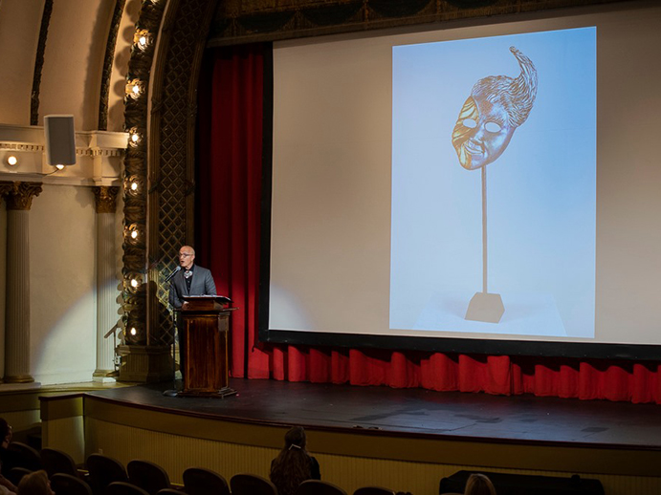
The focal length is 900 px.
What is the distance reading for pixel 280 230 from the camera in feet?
28.7

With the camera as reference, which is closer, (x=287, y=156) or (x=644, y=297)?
(x=644, y=297)

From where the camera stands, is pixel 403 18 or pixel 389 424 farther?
pixel 403 18

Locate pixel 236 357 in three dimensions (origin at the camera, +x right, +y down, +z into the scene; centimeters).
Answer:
(-95, 111, 912)

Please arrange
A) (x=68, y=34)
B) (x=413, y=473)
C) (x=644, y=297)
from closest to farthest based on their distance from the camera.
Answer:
(x=413, y=473), (x=644, y=297), (x=68, y=34)

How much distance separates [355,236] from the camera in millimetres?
8372

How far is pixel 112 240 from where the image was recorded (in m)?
8.78

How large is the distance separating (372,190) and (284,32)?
182 centimetres

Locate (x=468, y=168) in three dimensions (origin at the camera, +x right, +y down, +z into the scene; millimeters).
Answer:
(1201, -688, 7845)

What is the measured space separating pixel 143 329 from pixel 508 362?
346 centimetres

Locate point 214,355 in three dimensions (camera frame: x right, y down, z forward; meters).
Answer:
(-0.95, 0.89, 7.44)

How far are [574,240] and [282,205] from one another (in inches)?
112

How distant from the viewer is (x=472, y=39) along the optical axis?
788cm

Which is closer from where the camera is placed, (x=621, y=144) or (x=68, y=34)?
(x=621, y=144)

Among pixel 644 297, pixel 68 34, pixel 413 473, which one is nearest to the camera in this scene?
pixel 413 473

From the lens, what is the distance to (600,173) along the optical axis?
24.0 ft

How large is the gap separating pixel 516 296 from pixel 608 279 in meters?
0.78

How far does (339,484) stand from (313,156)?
3.51m

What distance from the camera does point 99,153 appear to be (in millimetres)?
8732

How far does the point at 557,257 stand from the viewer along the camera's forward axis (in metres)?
7.45

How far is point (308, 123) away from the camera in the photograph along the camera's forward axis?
28.4 ft

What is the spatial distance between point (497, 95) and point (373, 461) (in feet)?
11.2

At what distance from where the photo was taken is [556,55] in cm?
750
